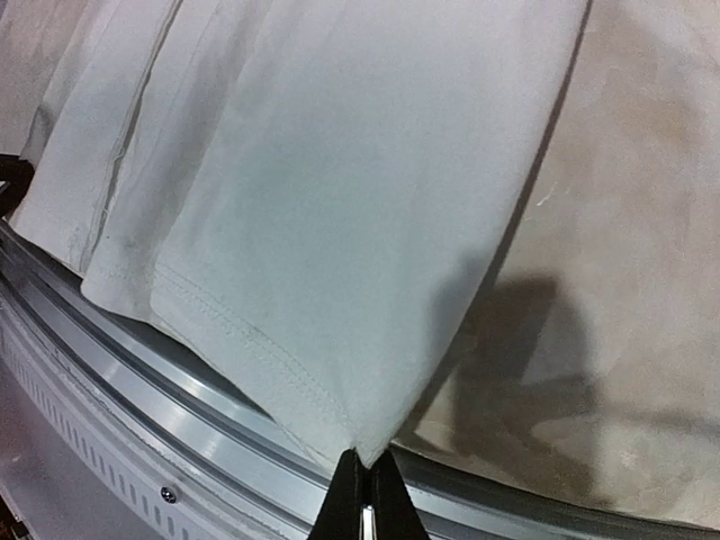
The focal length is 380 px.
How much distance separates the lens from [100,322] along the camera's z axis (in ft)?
0.57

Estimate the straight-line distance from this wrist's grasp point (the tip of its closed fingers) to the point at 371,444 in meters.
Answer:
0.009

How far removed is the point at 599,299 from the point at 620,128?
0.05 m

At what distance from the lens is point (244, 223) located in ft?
0.40

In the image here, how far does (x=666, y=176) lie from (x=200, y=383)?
0.18m

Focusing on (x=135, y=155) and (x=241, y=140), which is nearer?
(x=241, y=140)

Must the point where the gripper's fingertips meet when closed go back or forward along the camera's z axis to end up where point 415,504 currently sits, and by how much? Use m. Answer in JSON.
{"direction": "back", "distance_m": 0.025}

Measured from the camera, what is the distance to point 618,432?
0.09 meters

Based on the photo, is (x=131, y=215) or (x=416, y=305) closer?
(x=416, y=305)

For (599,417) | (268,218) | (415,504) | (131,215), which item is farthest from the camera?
(131,215)

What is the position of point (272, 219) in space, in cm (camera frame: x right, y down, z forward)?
(-2.8, -1.5, 11.9)

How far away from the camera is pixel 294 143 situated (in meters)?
0.11

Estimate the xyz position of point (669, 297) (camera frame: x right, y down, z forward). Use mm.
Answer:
(87, 8, 84)

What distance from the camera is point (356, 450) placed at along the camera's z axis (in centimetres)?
8.8

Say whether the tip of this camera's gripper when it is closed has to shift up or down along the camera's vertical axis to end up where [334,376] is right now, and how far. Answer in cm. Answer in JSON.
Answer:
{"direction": "up", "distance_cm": 2.1}

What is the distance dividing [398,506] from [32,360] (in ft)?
1.02

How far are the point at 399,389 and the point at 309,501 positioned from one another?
42 mm

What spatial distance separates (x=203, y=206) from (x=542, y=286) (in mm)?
116

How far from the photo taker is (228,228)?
0.12m

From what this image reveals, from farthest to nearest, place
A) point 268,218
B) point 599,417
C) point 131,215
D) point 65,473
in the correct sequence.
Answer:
1. point 65,473
2. point 131,215
3. point 268,218
4. point 599,417

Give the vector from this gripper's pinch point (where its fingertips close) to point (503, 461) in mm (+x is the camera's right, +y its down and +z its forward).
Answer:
(43, 7, 10)

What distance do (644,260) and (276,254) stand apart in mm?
110

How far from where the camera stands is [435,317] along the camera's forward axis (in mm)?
100

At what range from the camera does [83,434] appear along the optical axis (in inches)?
7.61

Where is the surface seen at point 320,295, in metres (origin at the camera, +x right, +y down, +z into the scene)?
(-0.012, 0.008, 0.113)

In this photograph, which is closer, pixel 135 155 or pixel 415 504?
pixel 415 504

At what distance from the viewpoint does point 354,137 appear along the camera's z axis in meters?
0.11
